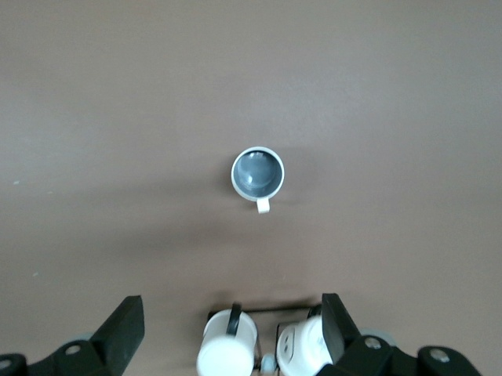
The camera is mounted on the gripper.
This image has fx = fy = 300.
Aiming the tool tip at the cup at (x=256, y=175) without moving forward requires 2 centimeters to the right and 4 centimeters up.
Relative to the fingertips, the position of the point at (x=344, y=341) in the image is lower.
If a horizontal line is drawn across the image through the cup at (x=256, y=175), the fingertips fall below it.
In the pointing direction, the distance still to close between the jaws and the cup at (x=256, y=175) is 39 centimeters.
